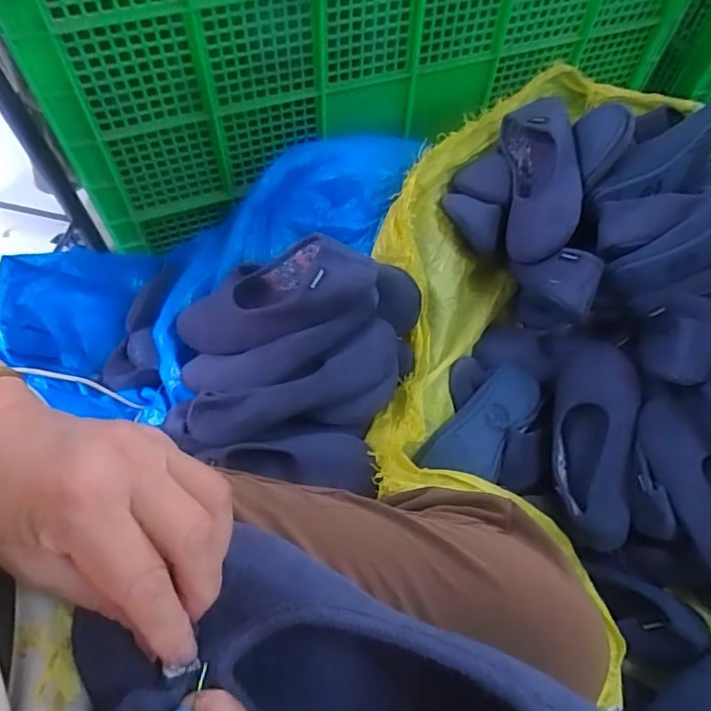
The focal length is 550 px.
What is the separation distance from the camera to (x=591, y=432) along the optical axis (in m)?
0.705

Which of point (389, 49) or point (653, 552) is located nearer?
point (653, 552)

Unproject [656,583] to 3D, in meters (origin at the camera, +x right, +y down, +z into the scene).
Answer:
(0.370, 0.280, 0.681)

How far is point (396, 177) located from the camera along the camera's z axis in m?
0.800

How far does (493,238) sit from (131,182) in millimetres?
535

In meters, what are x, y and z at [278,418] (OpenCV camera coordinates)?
(-0.091, 0.075, 0.658)

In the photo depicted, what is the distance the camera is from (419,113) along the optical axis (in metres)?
0.968

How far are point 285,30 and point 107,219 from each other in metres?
0.376

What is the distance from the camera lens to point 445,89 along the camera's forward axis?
925 millimetres

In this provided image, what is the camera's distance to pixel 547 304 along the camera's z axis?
2.719ft

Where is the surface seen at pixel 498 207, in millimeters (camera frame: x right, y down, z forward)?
(196, -203, 759)

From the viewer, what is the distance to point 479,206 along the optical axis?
29.51 inches

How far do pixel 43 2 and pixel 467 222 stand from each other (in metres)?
0.539

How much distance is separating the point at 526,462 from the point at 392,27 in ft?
2.019

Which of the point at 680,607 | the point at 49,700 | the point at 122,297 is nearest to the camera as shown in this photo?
the point at 49,700

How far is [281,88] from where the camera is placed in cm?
77.5

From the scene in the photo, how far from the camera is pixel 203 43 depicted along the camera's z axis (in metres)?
0.685

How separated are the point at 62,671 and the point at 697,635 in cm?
68.7

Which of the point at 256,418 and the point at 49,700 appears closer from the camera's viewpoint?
the point at 49,700

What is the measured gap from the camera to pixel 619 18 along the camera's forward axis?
88.8 cm

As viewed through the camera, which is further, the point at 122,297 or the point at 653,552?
the point at 122,297

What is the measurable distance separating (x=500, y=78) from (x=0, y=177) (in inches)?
46.38

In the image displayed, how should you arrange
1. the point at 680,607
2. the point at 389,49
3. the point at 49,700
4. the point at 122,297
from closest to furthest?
the point at 49,700 < the point at 680,607 < the point at 389,49 < the point at 122,297
